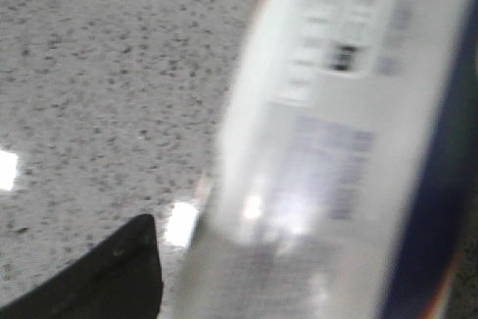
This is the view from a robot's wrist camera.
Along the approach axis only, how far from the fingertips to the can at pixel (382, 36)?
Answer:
Approximately 8 millimetres
